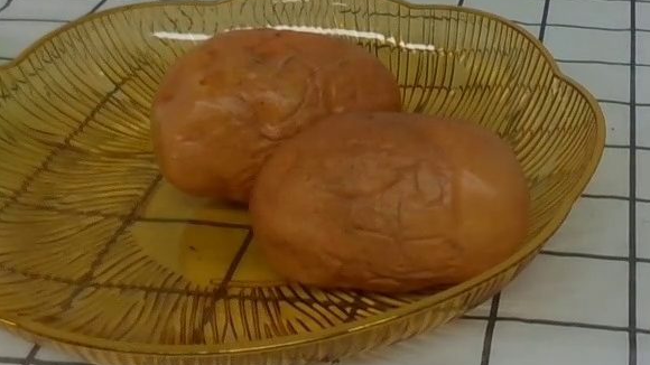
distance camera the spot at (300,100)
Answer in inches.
14.9 in
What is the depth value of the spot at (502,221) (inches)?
13.0 in
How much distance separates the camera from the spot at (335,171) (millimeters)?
336 mm
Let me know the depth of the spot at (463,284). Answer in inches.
12.1 in
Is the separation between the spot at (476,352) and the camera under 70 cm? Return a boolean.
true
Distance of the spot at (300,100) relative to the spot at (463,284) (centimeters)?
10.8 cm
